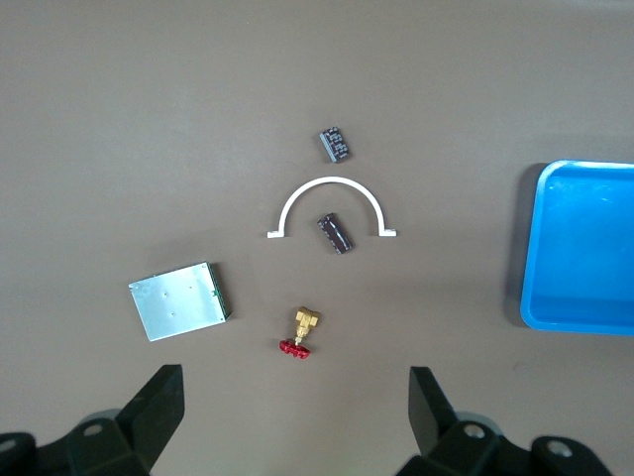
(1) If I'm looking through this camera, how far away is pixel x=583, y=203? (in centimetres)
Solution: It's 60.0 centimetres away.
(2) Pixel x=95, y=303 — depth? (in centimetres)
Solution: Roughly 63.9 centimetres.
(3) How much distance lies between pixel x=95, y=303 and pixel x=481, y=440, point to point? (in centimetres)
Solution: The distance is about 68.4 centimetres.
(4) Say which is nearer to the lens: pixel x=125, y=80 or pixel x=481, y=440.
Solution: Going with pixel x=481, y=440.
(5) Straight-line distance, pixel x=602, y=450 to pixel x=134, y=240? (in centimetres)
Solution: Looks like 87.2 centimetres.
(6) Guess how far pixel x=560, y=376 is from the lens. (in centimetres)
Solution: Approximately 64.3 centimetres.
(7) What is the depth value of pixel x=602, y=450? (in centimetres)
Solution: Approximately 66.1 centimetres.
